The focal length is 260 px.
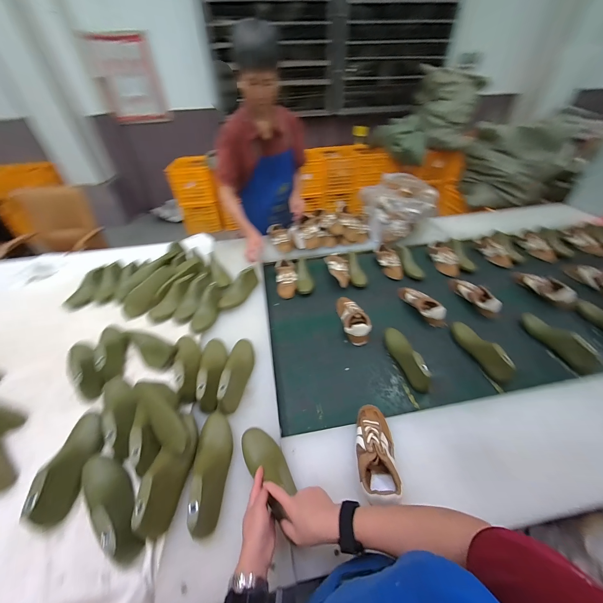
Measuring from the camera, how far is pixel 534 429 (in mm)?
751

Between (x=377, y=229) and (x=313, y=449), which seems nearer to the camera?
(x=313, y=449)

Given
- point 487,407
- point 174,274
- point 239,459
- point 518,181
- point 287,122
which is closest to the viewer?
point 239,459

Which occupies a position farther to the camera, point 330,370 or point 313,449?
point 330,370

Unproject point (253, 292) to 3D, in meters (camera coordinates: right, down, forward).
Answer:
(-0.202, -0.036, 1.068)

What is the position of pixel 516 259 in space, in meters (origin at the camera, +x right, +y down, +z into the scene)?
(1.156, -0.227, 1.376)

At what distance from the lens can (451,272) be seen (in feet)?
4.08

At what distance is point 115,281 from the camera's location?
3.576ft

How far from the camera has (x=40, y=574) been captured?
46.4 cm

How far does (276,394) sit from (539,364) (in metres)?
0.87

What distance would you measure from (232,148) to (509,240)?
1.50 meters

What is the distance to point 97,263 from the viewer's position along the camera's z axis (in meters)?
1.36

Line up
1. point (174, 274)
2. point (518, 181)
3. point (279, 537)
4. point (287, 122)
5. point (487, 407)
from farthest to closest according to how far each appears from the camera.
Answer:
point (518, 181) → point (287, 122) → point (174, 274) → point (487, 407) → point (279, 537)

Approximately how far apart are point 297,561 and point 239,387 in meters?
0.36

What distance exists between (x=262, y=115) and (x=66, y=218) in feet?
5.88

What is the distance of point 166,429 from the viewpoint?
1.848 feet

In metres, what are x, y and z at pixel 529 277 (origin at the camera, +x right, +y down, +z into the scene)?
(1.031, -0.106, 1.159)

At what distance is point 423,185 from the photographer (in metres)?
1.31

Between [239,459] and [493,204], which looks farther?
[493,204]

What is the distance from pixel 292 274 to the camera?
1143 mm

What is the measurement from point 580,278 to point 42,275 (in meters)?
2.54

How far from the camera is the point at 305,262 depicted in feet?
3.90

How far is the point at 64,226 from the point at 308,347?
219.3 centimetres
